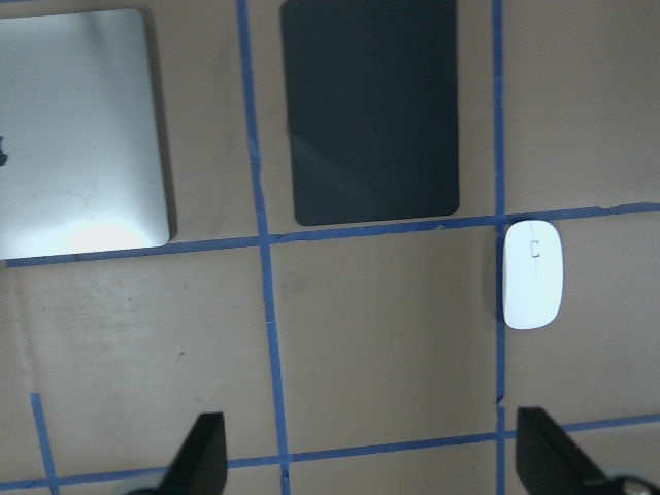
**Question:** longest dimension the mouse
a: 6.9 cm
b: 11.4 cm
**Answer:** b

**Question:** I'm curious how wide the mouse is.
a: 2.9 cm
b: 13.6 cm
c: 6.3 cm
d: 29.6 cm
**Answer:** c

**Question:** How far does the mouse lie from the point of view of this shot?
a: 24.0 cm
b: 99.2 cm
c: 48.8 cm
**Answer:** c

